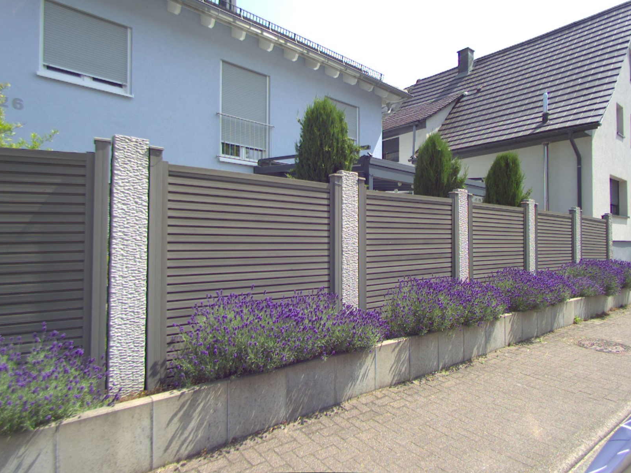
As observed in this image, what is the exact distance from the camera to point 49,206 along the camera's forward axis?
9.09 feet

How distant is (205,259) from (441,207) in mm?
3510

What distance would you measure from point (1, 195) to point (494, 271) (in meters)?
6.25

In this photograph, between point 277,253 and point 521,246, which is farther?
point 521,246

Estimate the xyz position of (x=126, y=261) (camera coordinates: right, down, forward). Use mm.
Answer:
(-1429, 183, 2988)

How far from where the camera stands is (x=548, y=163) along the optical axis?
11735mm

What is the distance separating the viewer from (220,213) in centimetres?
347

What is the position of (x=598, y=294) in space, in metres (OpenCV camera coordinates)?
(5.29, 1.04, 7.28)

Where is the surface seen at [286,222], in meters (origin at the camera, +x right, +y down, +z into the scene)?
(-0.28, -0.14, 3.92)

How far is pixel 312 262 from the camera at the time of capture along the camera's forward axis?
4.08m

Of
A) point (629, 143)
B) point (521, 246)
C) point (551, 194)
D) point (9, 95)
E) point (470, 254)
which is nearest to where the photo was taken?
point (9, 95)

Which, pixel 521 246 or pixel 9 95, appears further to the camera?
pixel 521 246

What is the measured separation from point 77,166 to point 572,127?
12079mm

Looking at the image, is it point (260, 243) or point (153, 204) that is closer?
point (153, 204)

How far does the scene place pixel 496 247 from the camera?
6394mm

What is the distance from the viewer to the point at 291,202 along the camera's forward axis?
12.9ft

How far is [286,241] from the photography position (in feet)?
12.8

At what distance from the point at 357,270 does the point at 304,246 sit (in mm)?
767

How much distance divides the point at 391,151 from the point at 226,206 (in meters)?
14.6

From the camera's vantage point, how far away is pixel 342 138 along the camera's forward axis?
4.55m

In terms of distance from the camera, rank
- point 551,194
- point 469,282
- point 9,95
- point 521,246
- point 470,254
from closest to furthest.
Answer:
point 9,95, point 469,282, point 470,254, point 521,246, point 551,194

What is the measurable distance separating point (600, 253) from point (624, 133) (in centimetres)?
602

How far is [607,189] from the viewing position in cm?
1170
